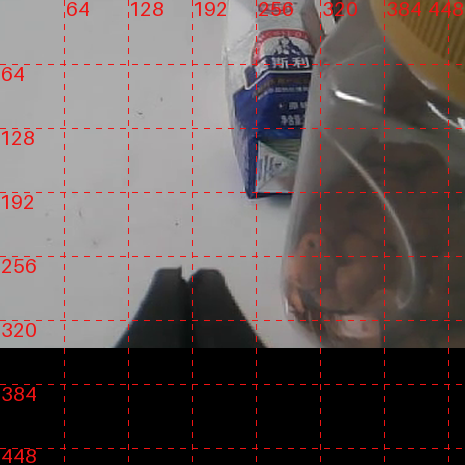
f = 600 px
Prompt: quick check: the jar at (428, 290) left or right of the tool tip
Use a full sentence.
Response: To grasp the jar at (428, 290), the jaws have to slide right.

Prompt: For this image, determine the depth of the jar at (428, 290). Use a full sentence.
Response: The distance from the camera to the jar at (428, 290) is 15.6 centimeters.

